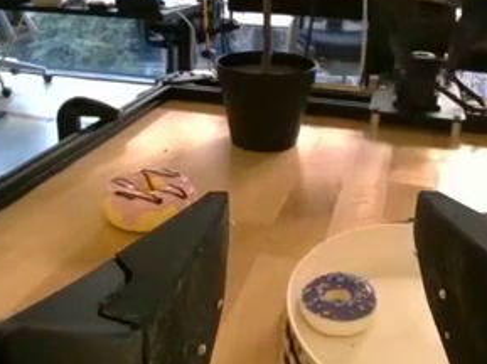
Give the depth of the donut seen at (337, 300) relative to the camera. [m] About 0.324 metres from the camera.
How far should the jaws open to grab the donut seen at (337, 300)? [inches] My estimate is 1.7 inches.
